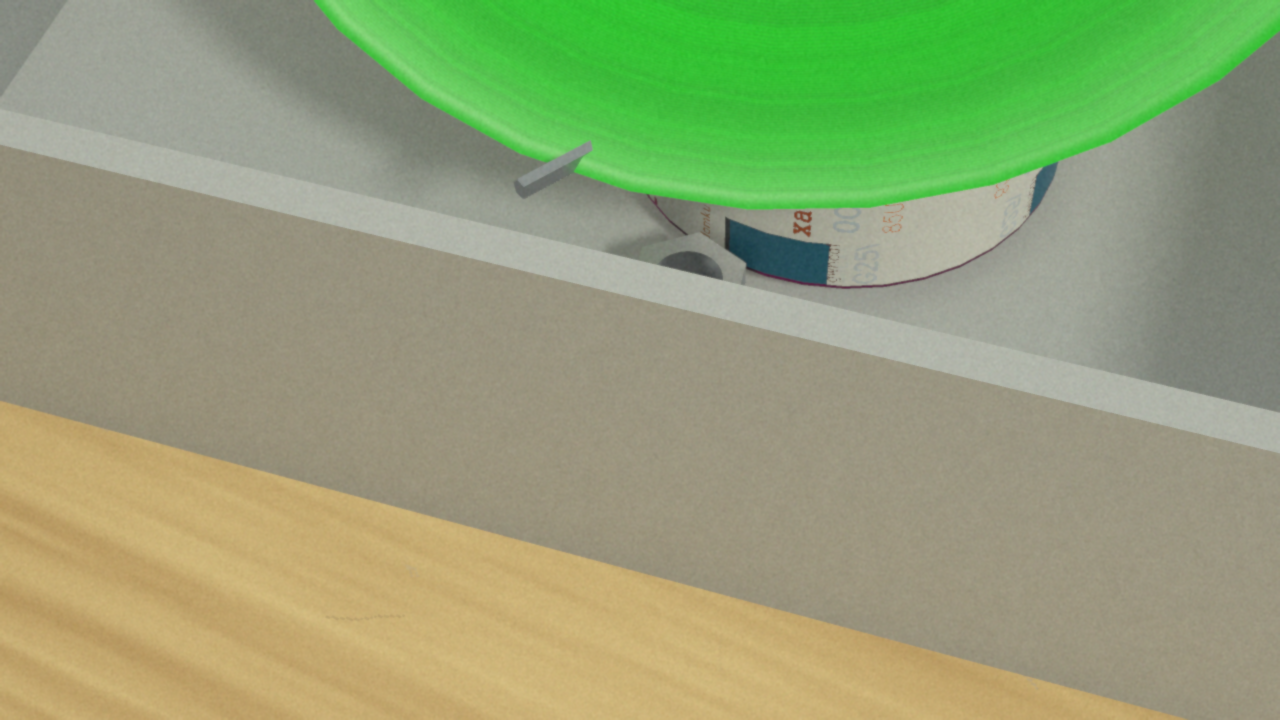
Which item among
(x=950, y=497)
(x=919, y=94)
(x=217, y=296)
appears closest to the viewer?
(x=950, y=497)

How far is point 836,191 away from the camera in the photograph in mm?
352

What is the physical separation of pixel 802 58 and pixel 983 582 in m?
0.10

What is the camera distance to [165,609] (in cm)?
36.0

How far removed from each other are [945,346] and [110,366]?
5.89 inches

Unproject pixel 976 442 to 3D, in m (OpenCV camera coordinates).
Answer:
(0.048, 0.012, 0.303)

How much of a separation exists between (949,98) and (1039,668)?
3.79 inches

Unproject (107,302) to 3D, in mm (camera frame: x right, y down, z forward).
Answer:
(-87, -9, 348)

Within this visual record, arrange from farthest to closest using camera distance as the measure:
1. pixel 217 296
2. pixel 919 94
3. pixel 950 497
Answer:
pixel 919 94
pixel 217 296
pixel 950 497

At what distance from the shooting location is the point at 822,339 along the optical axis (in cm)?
29.7

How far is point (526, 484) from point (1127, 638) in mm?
99

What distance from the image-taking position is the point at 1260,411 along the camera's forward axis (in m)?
0.29

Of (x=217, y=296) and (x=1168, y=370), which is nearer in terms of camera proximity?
(x=217, y=296)

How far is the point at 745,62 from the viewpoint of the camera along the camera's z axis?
37.2cm

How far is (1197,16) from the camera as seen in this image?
354mm

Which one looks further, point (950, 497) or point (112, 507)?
point (112, 507)

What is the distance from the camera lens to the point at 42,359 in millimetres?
370

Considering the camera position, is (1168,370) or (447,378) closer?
(447,378)

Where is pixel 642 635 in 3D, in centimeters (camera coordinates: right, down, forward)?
(0.0, 4.6, 35.5)

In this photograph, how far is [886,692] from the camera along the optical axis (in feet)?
1.14

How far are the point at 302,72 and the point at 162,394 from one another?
9.2 cm

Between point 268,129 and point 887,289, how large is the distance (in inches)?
4.99

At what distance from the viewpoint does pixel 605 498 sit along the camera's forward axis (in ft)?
1.14
